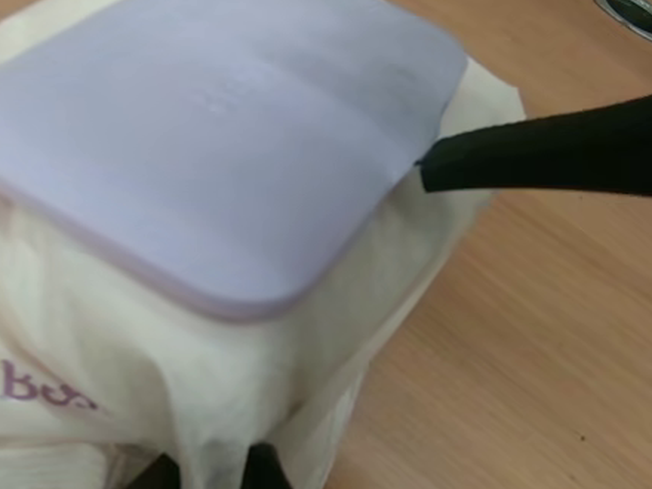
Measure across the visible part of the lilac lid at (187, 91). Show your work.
Physical span ≈ 7.6 cm
Edge pixels: (78, 24), (376, 207)
Span in the image = √((376 - 78)² + (207 - 24)²) = 350 px
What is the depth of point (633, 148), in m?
0.089
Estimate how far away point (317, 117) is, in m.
0.121
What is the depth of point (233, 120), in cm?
11.5
